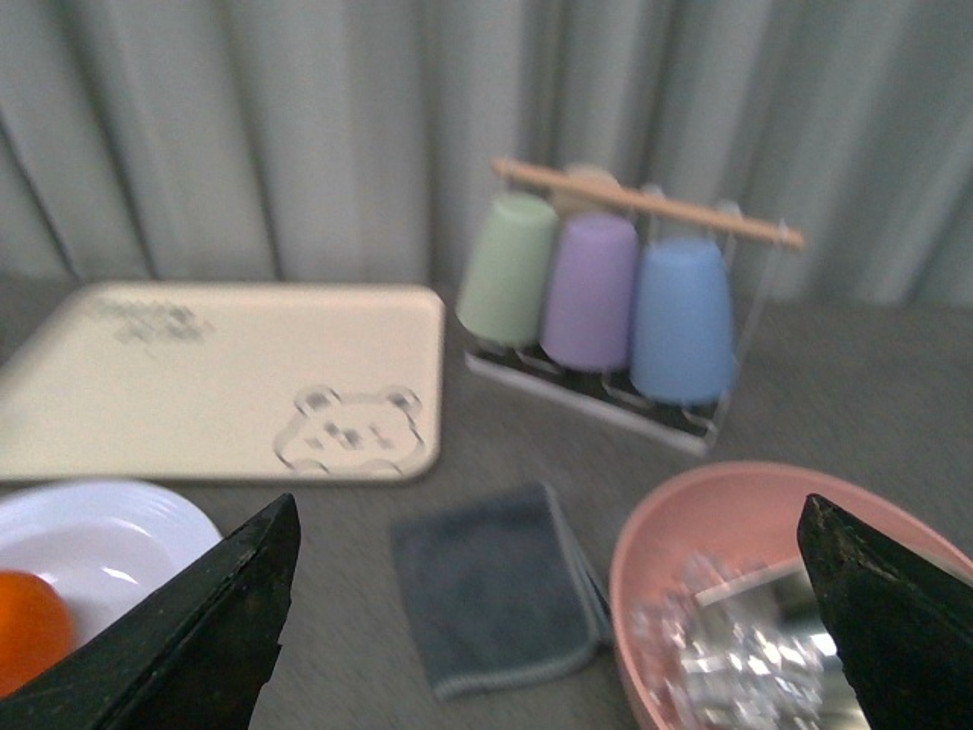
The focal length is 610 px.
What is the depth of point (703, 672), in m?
0.31
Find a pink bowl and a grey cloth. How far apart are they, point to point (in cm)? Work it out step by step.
Pink bowl: at (700, 520), depth ≈ 36.4 cm
Grey cloth: at (496, 599), depth ≈ 38.1 cm
Gap in the image plane ≈ 13.4 cm
Depth gap = 38.1 - 36.4 = 1.7 cm
Straight-line distance = √(gap in the image plane² + depth gap²) = √(13.4² + 1.7²) = 13.5 cm
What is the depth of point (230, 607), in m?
0.08
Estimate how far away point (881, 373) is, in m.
0.60
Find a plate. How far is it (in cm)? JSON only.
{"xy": [123, 534], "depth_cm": 39.5}
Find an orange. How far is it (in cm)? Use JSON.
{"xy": [26, 631], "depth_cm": 31.1}
